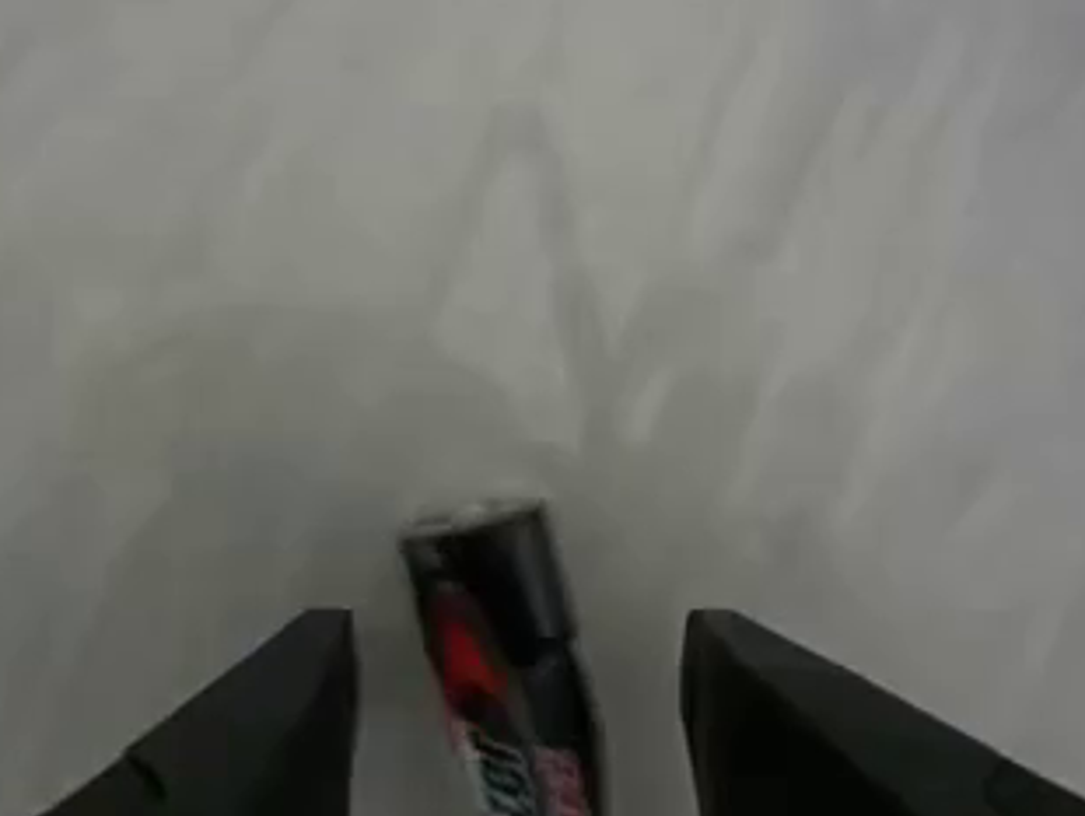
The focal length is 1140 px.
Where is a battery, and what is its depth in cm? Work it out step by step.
Location: (509, 772)
Edge pixels: (477, 799), (603, 770)
Span in pixels = √((603 − 477)² + (799 − 770)²) = 129 px
True span ≈ 1.2 cm
Depth = focal length × true span ÷ span in pixels = 1140 × 1.2 ÷ 129 = 10.6 cm
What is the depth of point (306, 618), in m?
0.102
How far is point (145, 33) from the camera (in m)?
0.106
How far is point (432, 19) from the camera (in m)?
0.110
